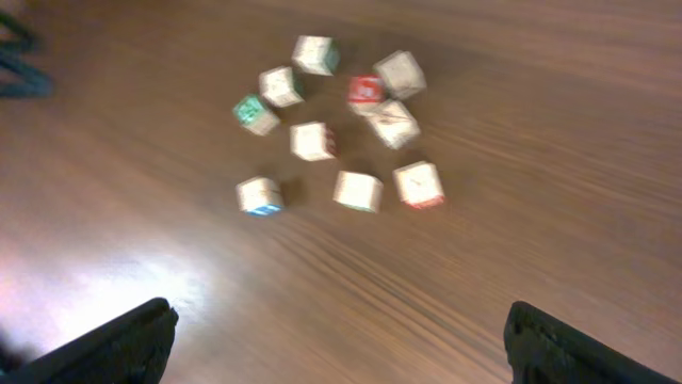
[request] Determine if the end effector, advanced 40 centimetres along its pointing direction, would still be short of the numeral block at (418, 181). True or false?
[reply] False.
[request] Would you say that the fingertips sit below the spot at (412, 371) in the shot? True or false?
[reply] False.
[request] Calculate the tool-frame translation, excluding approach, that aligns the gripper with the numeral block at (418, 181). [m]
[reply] Right: 0.070 metres, down: 0.049 metres.
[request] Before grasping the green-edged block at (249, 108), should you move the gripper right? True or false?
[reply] False.
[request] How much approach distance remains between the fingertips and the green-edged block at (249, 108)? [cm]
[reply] 32.3 centimetres.
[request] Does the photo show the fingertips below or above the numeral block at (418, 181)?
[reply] Below.
